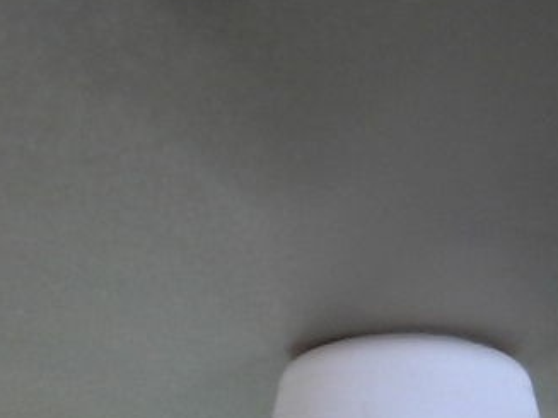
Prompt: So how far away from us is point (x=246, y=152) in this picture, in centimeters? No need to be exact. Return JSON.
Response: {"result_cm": 11}

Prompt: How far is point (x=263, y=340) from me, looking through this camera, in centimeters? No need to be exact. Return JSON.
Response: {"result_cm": 18}

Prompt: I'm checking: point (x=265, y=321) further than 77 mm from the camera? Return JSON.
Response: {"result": true}

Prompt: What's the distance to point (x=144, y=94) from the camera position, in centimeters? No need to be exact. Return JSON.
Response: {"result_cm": 10}

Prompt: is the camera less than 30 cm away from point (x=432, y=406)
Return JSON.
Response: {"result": true}

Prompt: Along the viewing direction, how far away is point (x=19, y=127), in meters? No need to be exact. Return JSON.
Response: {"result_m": 0.10}

